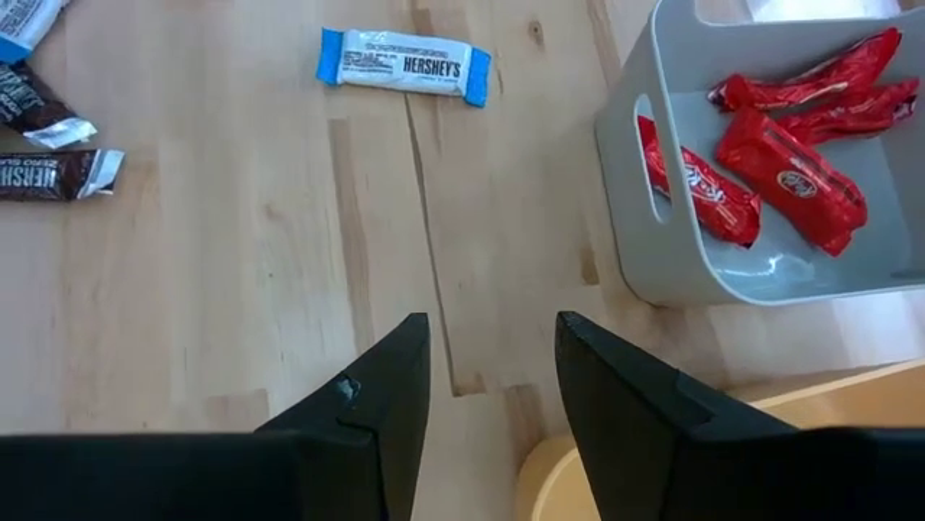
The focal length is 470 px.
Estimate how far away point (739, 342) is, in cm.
25.3
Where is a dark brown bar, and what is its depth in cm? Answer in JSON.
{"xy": [49, 175], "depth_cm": 22.3}
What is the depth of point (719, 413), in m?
0.062
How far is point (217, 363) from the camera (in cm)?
22.4
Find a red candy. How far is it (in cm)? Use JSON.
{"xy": [791, 175], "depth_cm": 24.8}
